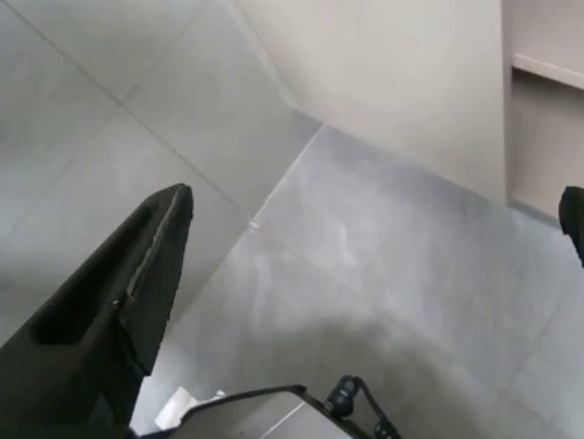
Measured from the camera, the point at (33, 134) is 58.3 cm away.
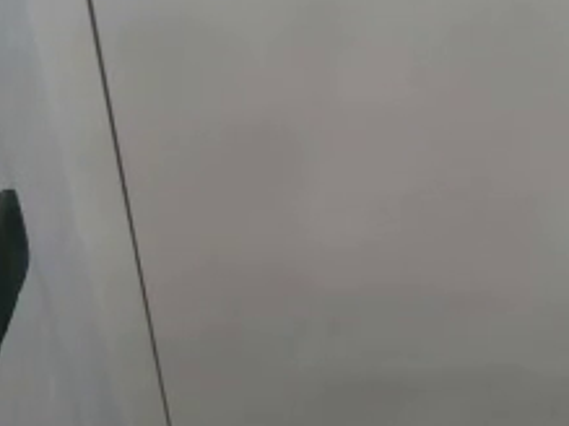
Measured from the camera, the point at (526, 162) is 51.2 cm away.
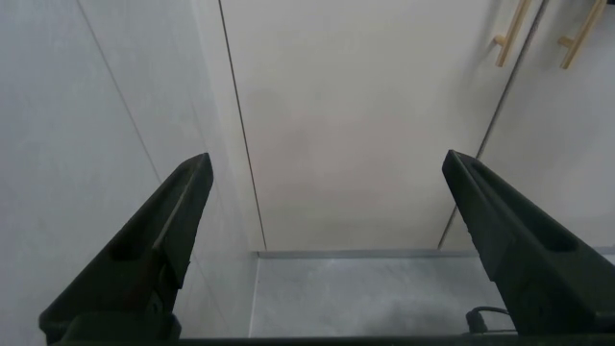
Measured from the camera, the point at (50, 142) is 16.1 cm away.
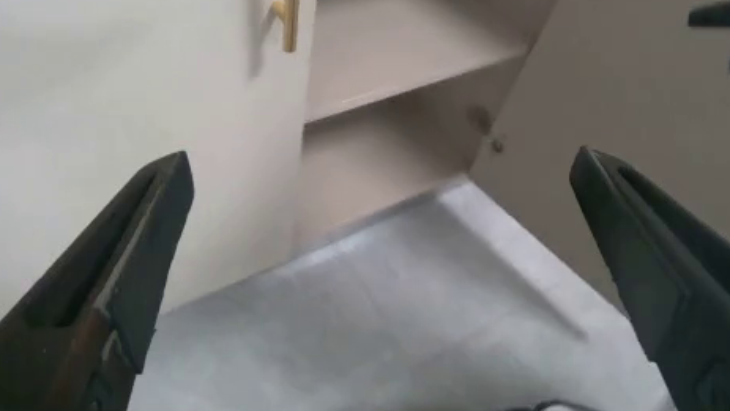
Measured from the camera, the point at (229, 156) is 51.1 cm away.
